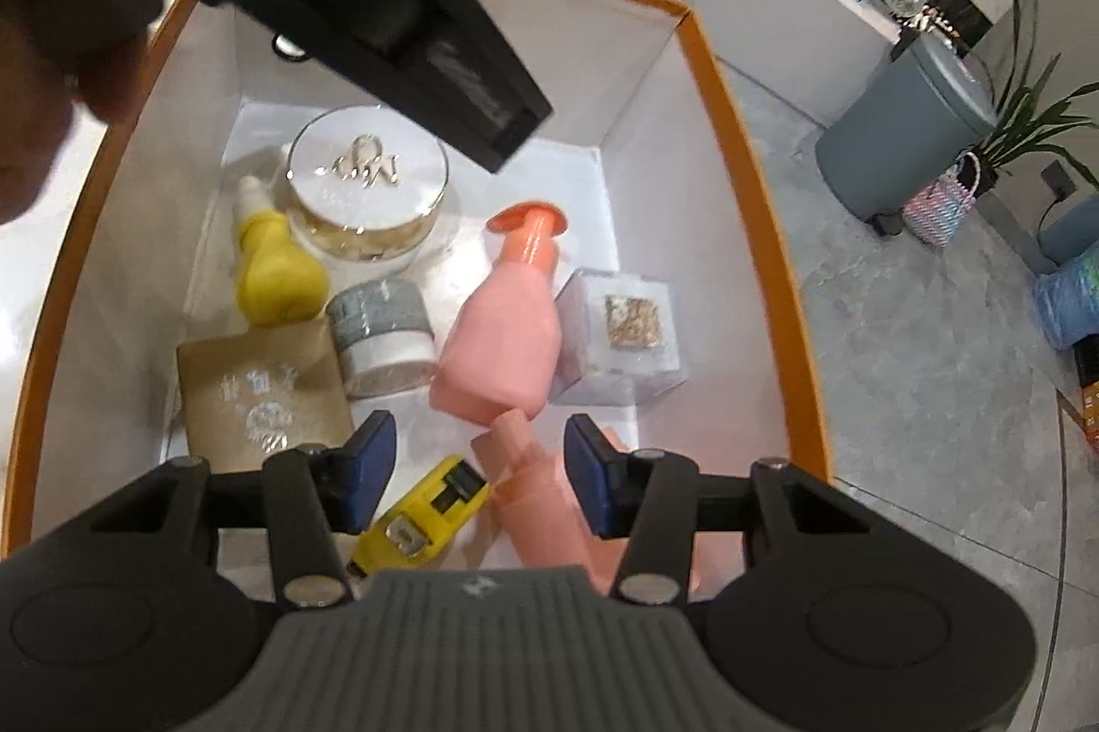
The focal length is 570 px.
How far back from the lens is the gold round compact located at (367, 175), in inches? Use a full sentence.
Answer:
The z-distance from the camera to the gold round compact located at (367, 175) is 9.8 in.
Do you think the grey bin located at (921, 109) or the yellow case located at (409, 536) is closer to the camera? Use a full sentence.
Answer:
Of the grey bin located at (921, 109) and the yellow case located at (409, 536), nearest the camera position is the yellow case.
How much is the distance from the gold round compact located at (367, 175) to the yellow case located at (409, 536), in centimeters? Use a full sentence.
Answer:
The distance from the gold round compact located at (367, 175) to the yellow case located at (409, 536) is 15.6 cm.
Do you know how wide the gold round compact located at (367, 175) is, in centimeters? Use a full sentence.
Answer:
Edge to edge, the gold round compact located at (367, 175) spans 7.1 cm.
